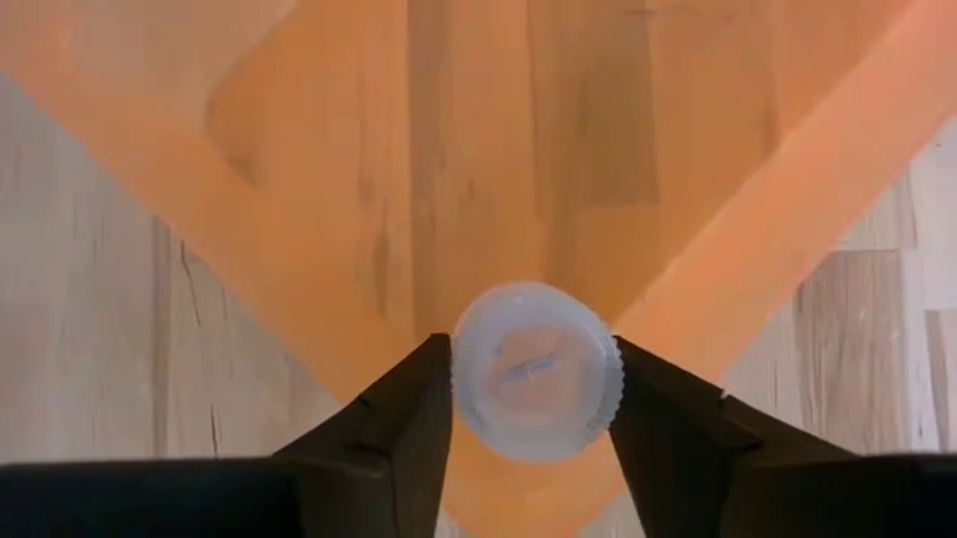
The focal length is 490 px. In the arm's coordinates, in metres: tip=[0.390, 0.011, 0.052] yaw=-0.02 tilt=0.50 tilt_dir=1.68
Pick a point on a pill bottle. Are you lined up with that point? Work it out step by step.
Pill bottle: at (533, 371)
Spot straight below the gripper: (532, 351)
Offset right in the picture ~ 0.000 m
Offset up in the picture ~ -0.003 m
Picture right, in the arm's axes = (cos(yaw), sin(yaw)) = (cos(-0.02), sin(-0.02)) = (1.000, -0.020)
Picture up, in the arm's axes = (-sin(yaw), cos(yaw)) = (0.020, 1.000)
Move = offset right * picture right + offset up * picture up = 0.000 * (1.000, -0.020) + (-0.003) * (0.020, 1.000) = (0.000, -0.003) m
Target = tip + move = (0.390, 0.011) + (0.000, -0.003) = (0.390, 0.008) m
Distance to move = sqrt(0.000**2 + (-0.003)**2) = 0.003 m
Lined up (within 0.02 m)? 0.003 < 0.02, so yes
